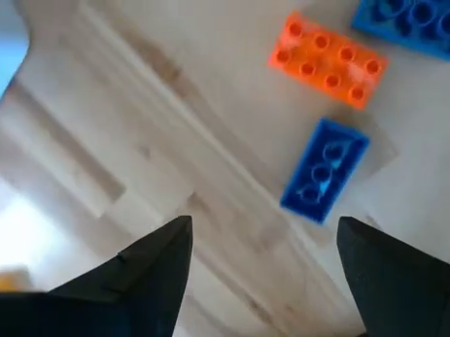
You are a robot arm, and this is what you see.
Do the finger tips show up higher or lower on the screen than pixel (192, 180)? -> Lower.
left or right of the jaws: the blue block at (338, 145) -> Right.
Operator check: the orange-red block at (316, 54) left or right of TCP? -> Right.
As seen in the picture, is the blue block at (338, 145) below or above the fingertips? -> Above.
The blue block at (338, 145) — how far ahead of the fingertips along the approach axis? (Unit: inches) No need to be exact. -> 4 inches.
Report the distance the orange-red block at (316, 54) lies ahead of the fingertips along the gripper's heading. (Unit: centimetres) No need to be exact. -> 10 centimetres.
